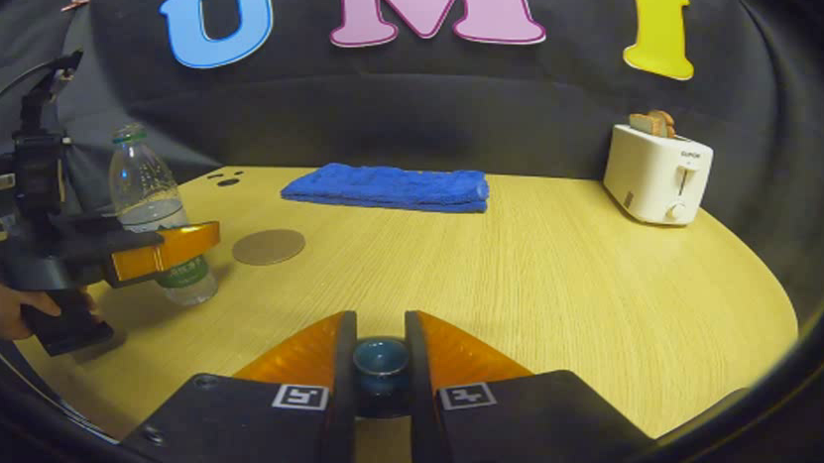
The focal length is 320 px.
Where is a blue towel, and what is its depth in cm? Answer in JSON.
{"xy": [379, 186], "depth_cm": 56.8}
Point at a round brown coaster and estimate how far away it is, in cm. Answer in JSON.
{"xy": [269, 246], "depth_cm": 42.5}
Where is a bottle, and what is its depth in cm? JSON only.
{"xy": [141, 179], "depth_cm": 22.0}
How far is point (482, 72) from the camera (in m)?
0.520
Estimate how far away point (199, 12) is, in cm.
51.8
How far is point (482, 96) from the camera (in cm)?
54.6
